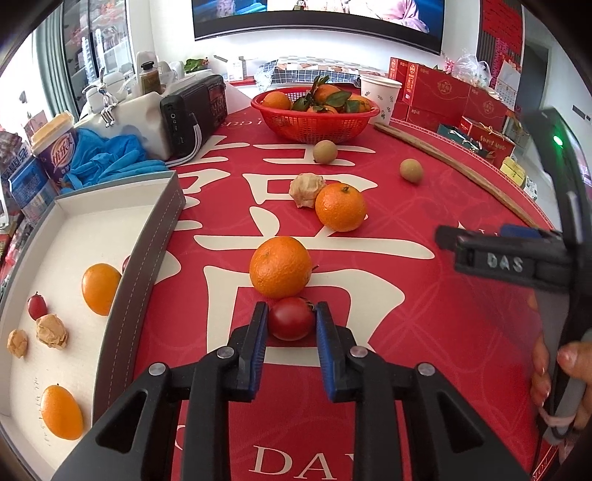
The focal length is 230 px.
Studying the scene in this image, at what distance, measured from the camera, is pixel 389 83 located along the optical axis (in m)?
0.25

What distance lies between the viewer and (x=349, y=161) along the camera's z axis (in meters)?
0.23

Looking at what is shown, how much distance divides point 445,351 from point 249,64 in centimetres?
185.1

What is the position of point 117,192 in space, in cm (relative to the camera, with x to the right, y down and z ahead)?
(-17.0, -5.9, 17.1)

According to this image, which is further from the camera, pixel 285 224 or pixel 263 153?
pixel 263 153

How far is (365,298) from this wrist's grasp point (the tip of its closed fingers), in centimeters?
4.6

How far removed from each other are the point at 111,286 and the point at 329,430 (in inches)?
5.78

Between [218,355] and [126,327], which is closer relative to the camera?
[218,355]

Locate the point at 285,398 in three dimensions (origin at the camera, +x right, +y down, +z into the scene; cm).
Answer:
(-0.3, 7.3, 9.7)

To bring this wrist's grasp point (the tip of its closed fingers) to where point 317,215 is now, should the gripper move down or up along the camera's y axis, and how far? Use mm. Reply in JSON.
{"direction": "up", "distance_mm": 63}

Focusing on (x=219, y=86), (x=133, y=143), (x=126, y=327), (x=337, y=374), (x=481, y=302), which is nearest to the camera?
(x=337, y=374)

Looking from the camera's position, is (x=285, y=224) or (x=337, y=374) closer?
(x=337, y=374)

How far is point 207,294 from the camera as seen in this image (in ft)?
0.44

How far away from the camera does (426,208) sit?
0.603ft

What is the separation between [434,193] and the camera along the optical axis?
0.655 feet

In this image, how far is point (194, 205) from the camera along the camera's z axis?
187 millimetres

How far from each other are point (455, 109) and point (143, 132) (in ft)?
4.93

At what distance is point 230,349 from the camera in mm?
78

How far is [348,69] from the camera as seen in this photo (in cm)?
105.5

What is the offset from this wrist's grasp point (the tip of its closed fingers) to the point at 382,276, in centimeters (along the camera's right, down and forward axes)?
(6.0, -1.9, 1.0)

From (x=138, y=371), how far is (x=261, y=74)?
5.186ft

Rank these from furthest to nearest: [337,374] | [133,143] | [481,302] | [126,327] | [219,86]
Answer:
[219,86] > [133,143] > [481,302] > [126,327] > [337,374]

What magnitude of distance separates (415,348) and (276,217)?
0.442 ft

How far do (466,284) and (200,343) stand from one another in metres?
0.19

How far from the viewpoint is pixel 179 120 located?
0.20 m

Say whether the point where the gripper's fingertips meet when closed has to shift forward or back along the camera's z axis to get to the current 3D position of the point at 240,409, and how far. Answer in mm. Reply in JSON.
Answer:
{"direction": "back", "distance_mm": 38}

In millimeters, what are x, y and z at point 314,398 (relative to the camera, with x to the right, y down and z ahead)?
(12, 73, 97)
